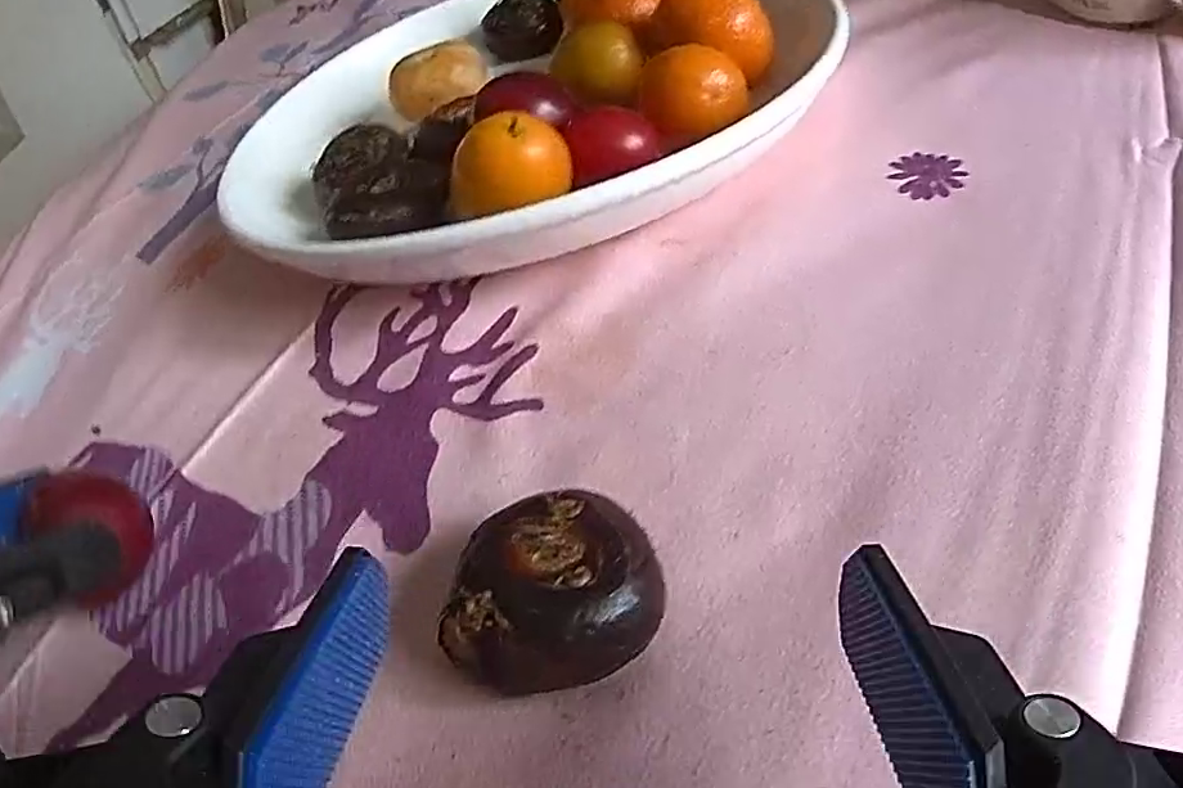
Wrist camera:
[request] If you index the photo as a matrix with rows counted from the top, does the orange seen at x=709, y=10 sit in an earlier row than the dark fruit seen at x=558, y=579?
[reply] yes
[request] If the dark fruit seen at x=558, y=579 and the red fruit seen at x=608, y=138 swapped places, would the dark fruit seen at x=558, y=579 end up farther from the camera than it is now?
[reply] yes
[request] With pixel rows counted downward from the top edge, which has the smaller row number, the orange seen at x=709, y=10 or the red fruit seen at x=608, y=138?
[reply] the orange
